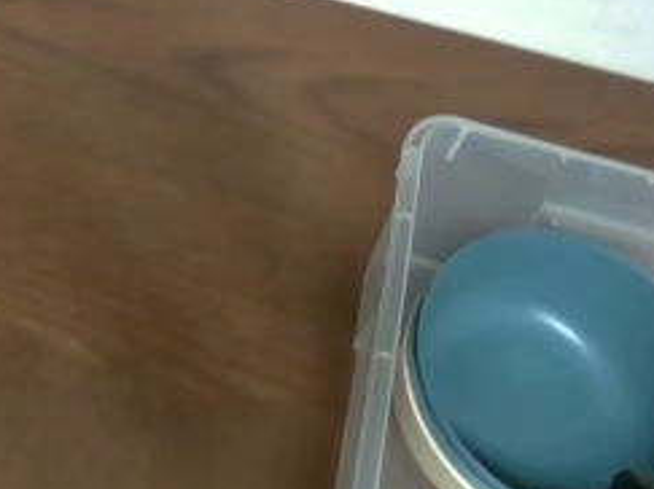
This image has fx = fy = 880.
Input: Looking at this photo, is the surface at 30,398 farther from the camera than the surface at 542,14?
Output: no
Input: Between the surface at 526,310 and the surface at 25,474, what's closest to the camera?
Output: The closer one is the surface at 25,474.
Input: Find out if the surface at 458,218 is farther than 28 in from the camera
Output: no
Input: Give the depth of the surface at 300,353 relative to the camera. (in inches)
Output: It's roughly 22.4 in from the lens.
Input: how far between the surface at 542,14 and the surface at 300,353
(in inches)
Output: Approximately 13.4 in.
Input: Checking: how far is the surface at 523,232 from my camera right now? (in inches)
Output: About 20.6 in from the camera.
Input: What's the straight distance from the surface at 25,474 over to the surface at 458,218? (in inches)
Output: That's roughly 11.7 in.
